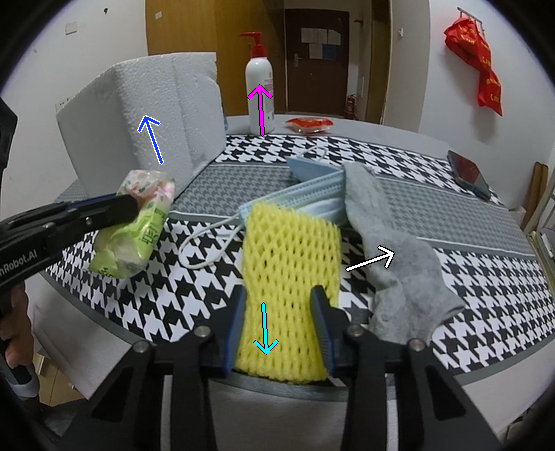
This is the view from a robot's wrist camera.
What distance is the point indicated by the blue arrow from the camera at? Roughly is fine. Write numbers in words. One hundred forty-two millimetres
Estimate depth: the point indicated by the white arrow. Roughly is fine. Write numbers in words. One hundred twenty-three millimetres
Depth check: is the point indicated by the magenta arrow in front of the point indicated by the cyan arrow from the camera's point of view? No
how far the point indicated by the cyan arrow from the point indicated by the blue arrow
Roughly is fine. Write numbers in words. Two hundred six millimetres
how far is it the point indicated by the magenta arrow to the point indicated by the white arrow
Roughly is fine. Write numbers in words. Three hundred twenty-two millimetres
